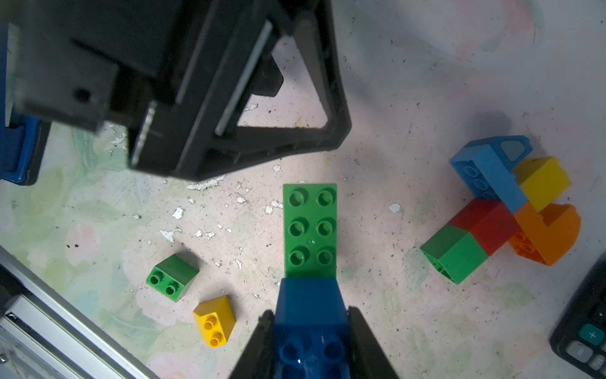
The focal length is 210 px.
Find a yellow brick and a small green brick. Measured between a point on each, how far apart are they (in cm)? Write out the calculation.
Yellow brick: pixel (215, 321), depth ~ 20.3 cm
Small green brick: pixel (310, 200), depth ~ 11.9 cm
Difference in the image plane ~ 14.1 cm
Depth difference = 20.3 - 11.9 = 8.4 cm
Straight-line distance = sqrt(difference in the image plane**2 + depth difference**2) = sqrt(14.1**2 + 8.4**2) = 16.4 cm
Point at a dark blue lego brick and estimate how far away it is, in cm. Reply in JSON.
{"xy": [483, 171], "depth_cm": 19.4}
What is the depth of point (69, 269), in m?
0.22
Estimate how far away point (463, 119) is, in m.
0.22
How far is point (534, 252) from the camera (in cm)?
21.5
